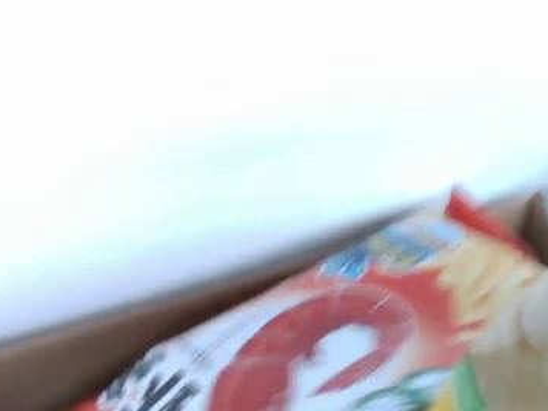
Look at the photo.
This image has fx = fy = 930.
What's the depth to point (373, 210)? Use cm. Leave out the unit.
38.4
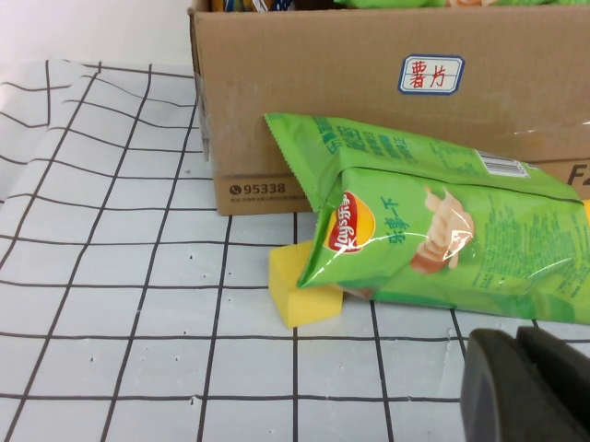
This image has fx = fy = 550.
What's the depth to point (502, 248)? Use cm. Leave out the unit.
30.7
